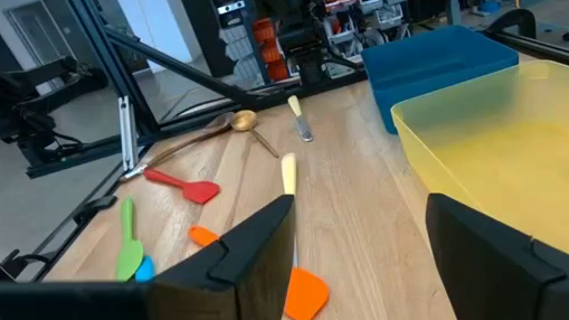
In the photo, the yellow tray at pixel <542, 142> appears, relative to the red spoon at pixel <200, 190>, more to the right.
In image terms, the vertical direction the green spoon at pixel <130, 256> must move to reach the red spoon at pixel <200, 190> is up.
The yellow tray at pixel <542, 142> is the target; the vertical direction the green spoon at pixel <130, 256> needs to travel in the image is up.
For the green spoon at pixel <130, 256> to line up with the gripper, a person would need to move it in this view to the right.
